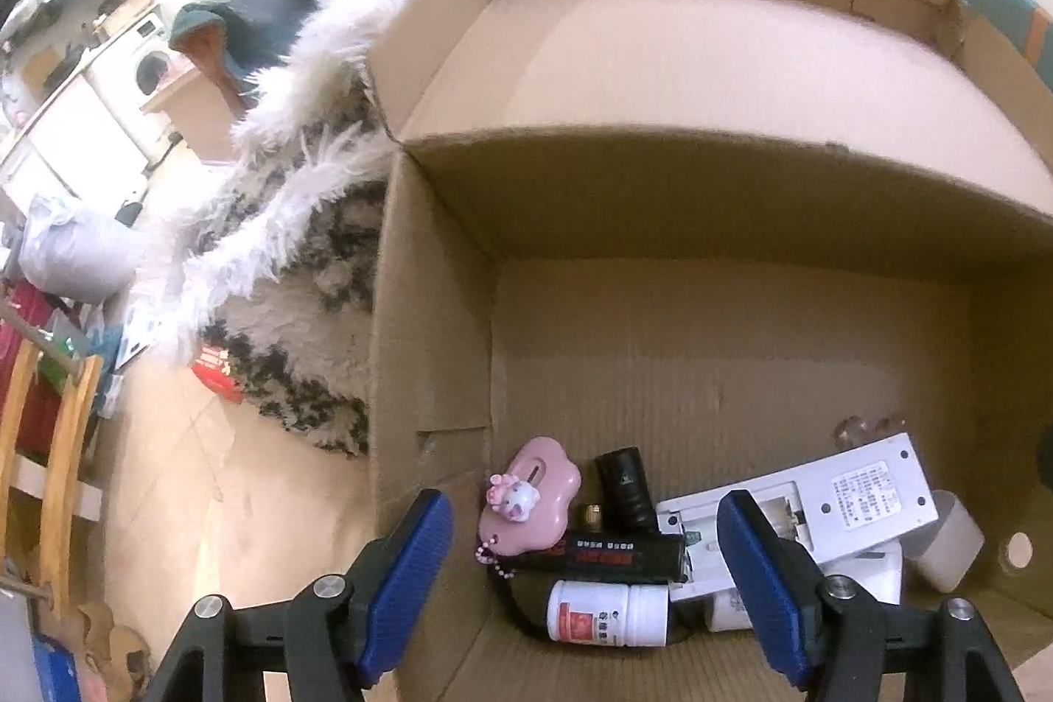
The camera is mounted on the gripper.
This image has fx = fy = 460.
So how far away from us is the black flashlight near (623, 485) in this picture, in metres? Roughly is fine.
0.18 metres
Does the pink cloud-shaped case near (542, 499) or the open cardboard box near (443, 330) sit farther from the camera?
The pink cloud-shaped case
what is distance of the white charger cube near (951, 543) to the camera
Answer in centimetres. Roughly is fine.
16 centimetres
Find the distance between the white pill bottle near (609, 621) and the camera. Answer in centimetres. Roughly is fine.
15 centimetres
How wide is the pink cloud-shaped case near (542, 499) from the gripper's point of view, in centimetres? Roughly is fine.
3 centimetres
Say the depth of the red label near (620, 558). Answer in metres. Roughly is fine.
0.17 metres
